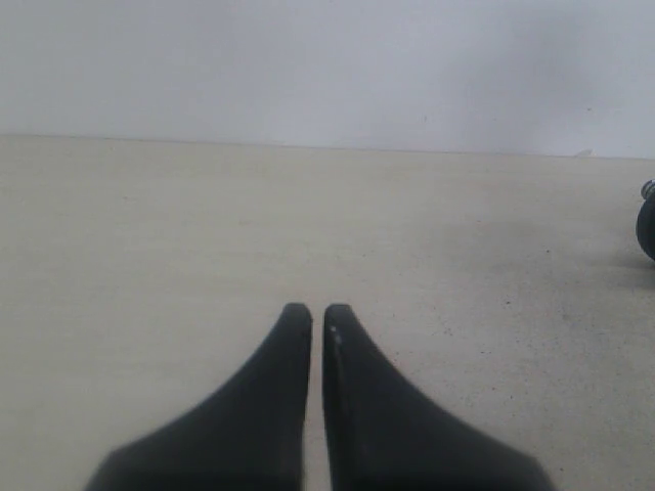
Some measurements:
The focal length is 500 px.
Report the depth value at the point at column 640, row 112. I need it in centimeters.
66.1

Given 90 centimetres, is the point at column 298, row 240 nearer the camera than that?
yes

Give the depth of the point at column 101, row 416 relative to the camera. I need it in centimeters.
31.6

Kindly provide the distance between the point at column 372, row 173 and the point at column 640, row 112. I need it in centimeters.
36.2

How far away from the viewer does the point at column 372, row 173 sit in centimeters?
62.8

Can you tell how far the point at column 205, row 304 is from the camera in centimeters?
40.7

